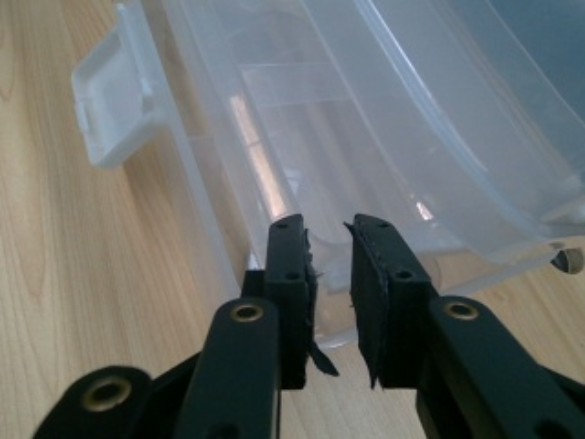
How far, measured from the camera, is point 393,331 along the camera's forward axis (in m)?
0.076

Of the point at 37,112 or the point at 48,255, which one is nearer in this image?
the point at 48,255

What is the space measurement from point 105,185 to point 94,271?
0.193 feet

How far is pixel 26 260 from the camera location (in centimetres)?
22.4

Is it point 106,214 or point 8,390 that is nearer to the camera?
point 8,390

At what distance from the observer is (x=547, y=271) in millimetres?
332

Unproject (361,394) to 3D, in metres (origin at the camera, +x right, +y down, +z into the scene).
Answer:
(0.042, 0.107, 0.241)

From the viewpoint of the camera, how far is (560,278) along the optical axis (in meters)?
0.332

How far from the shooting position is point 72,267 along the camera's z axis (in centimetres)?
22.9

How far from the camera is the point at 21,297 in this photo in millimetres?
214

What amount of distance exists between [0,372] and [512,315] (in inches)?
12.97

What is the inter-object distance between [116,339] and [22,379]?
45 mm

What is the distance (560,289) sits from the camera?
1.071 feet

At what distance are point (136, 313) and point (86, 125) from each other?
0.354 feet

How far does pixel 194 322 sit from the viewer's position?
23.4cm

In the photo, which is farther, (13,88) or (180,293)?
(13,88)

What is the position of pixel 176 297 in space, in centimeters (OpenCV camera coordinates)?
(-6.9, 4.6, 23.8)
